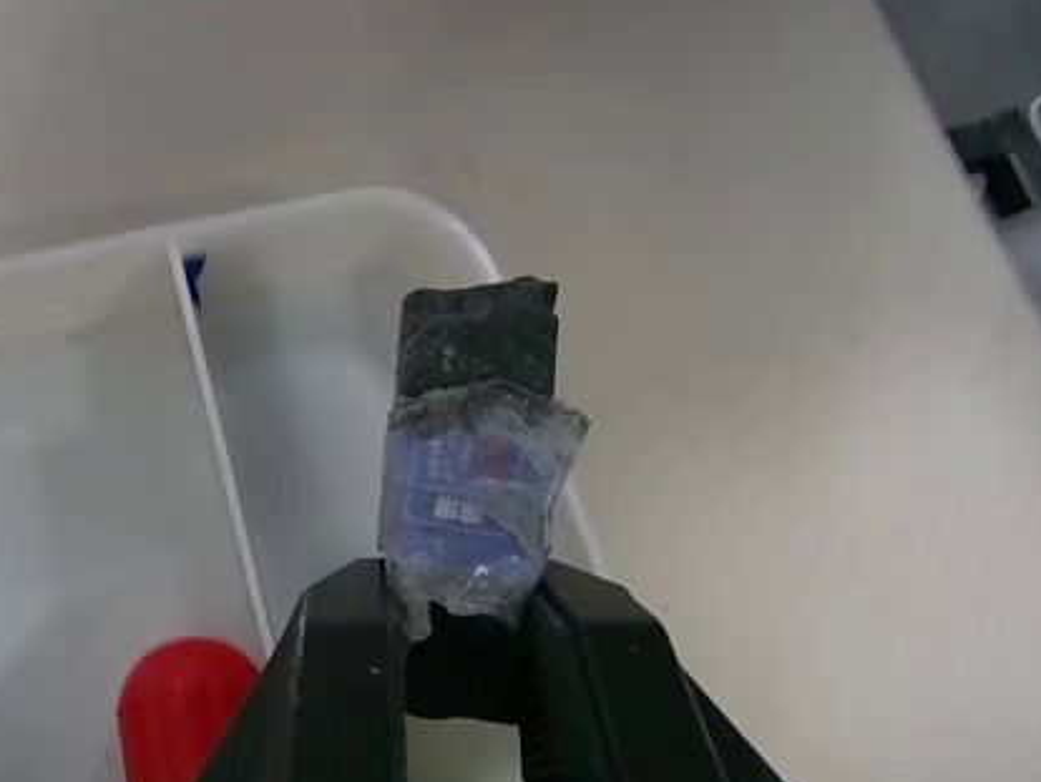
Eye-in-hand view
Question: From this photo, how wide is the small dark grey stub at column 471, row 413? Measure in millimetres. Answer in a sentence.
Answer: The true width of the small dark grey stub at column 471, row 413 is 18 millimetres.

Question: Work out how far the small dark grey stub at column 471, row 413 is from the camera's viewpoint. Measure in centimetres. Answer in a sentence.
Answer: The distance from the camera to the small dark grey stub at column 471, row 413 is 9.2 centimetres.

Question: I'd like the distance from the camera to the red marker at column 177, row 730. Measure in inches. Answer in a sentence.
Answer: From the lens, the red marker at column 177, row 730 is about 4.1 inches away.

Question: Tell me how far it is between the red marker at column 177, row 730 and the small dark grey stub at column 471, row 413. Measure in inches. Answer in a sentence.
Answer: Measured point to point, the red marker at column 177, row 730 and the small dark grey stub at column 471, row 413 are 1.8 inches apart.

